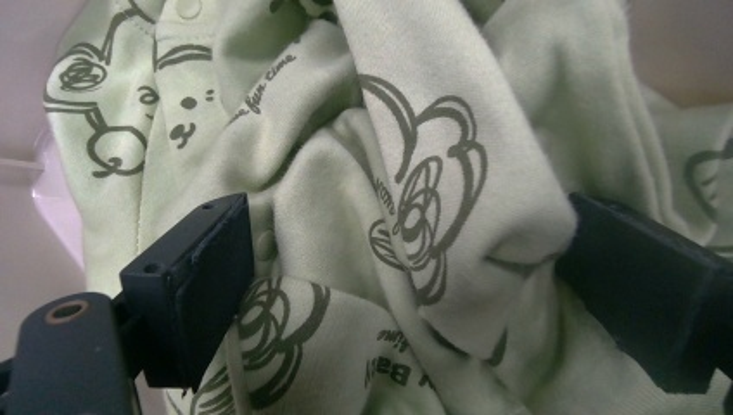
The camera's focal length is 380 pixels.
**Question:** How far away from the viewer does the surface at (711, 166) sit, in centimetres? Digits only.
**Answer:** 7.5

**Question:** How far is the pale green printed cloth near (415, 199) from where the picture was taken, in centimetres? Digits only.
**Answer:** 8.0

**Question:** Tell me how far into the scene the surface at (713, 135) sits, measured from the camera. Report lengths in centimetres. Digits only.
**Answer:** 7.4

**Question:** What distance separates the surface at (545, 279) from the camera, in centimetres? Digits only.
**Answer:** 8.4

